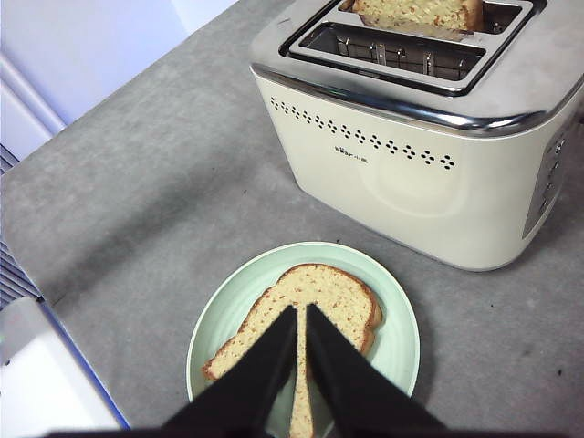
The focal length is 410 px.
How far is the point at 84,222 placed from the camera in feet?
1.81

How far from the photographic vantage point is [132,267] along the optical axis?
480 millimetres

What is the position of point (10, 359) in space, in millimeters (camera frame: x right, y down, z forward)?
(-314, 154, 447)

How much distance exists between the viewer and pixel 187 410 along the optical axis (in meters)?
0.07

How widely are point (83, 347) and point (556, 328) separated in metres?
0.44

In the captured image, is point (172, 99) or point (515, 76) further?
point (172, 99)

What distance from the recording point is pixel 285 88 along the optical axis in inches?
12.78

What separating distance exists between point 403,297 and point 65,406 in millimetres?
336

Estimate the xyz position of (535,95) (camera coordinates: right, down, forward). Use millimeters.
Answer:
(132, -69, 232)

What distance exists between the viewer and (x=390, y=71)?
0.28 m

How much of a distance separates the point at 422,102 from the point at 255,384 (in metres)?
0.22

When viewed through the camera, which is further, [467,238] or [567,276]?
[567,276]

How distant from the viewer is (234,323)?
1.288ft

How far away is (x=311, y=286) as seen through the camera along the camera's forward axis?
0.38 metres

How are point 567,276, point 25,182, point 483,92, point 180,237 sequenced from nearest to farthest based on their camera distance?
point 483,92
point 567,276
point 180,237
point 25,182

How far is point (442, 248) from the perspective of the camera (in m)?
0.35

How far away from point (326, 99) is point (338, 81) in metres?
0.02
